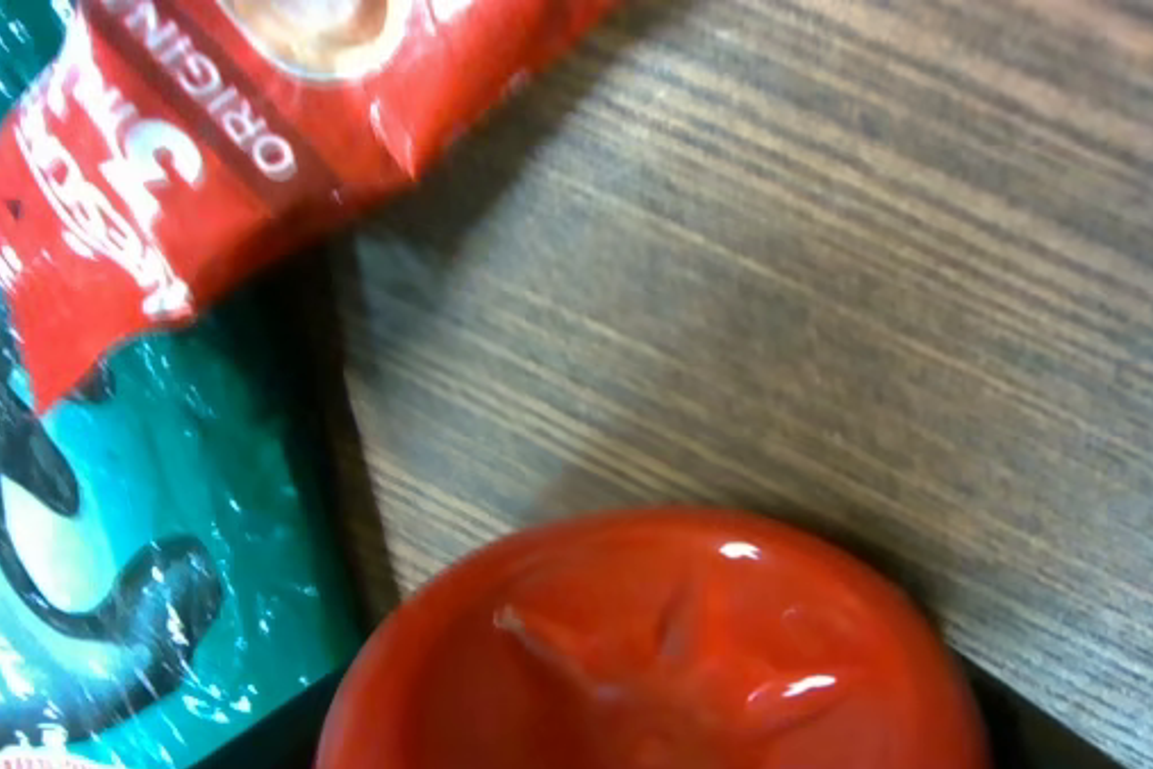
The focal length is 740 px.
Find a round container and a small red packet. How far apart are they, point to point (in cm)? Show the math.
Round container: pixel (658, 663), depth ≈ 7.7 cm
Small red packet: pixel (224, 121), depth ≈ 7.2 cm
Offset across the image ≈ 7.0 cm
Depth offset = 7.7 − 7.2 = 0.5 cm
Straight-line distance = √(offset across the image² + depth offset²) = √(7.0² + 0.5²) = 7.0 cm
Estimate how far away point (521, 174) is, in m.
0.088
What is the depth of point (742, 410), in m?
0.091
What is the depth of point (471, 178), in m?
0.090
